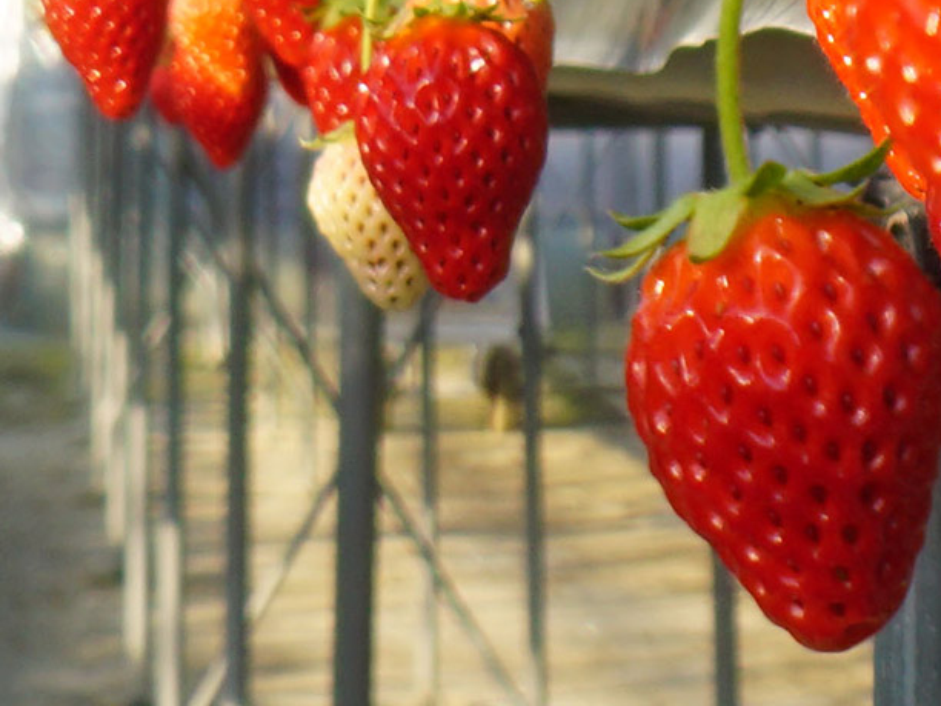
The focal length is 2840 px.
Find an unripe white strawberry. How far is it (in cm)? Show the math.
Location: (363, 228)
Endpoints: (322, 149), (406, 308)
Size in pixels = √((406 − 322)² + (308 − 149)²) = 180 px
Real size ≈ 3.6 cm
Depth = focal length × real size / size in pixels = 2840 × 3.6 / 180 = 56.8 cm
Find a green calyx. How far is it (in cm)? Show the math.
Location: (735, 211)
Endpoints: (591, 269), (883, 159)
Size in pixels = √((883 − 591)² + (269 − 159)²) = 312 px
Real size ≈ 3.8 cm
Depth = focal length × real size / size in pixels = 2840 × 3.8 / 312 = 34.6 cm
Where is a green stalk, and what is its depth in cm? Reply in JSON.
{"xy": [735, 34], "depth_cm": 30.5}
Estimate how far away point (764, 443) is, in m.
0.332
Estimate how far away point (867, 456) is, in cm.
32.9
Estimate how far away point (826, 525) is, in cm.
32.8
